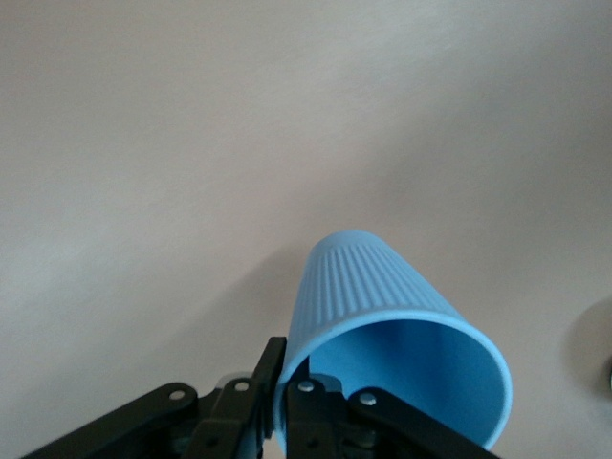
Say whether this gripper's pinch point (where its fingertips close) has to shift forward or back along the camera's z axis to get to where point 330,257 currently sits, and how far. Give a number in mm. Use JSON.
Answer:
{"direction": "forward", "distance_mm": 19}

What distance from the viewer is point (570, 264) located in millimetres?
370

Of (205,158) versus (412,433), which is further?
(205,158)

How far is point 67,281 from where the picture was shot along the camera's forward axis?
0.311m

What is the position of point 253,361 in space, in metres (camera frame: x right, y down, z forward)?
(-0.051, 0.120, 0.345)

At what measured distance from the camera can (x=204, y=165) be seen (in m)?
0.308

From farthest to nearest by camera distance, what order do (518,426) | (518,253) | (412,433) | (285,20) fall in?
(518,426) → (518,253) → (285,20) → (412,433)

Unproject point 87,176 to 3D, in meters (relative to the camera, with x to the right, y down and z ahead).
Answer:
(-0.180, -0.046, 0.298)

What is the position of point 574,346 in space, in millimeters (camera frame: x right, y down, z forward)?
(281, 120, 388)

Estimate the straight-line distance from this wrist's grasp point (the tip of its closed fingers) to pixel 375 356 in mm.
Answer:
59

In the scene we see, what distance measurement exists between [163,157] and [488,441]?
286mm

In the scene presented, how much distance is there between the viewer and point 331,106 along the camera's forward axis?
312 millimetres

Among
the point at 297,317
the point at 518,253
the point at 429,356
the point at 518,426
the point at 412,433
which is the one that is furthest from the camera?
the point at 518,426

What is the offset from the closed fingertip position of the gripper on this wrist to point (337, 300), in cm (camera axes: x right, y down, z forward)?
(2.0, -3.9, -3.5)

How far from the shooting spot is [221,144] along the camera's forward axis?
30.7 centimetres

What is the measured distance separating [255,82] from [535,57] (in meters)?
0.249

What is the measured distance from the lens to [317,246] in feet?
0.735

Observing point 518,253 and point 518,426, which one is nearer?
point 518,253

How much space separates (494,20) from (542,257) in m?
0.225

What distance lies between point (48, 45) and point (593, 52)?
0.458 metres

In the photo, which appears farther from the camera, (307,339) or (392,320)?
(392,320)

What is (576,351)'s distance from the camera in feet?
1.280

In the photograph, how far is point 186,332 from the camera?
332mm

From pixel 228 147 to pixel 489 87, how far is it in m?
0.236

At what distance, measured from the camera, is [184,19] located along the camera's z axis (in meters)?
0.286

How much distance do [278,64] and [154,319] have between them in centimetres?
24.3

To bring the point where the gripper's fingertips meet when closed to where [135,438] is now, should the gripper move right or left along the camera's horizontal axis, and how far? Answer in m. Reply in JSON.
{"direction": "left", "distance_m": 0.034}
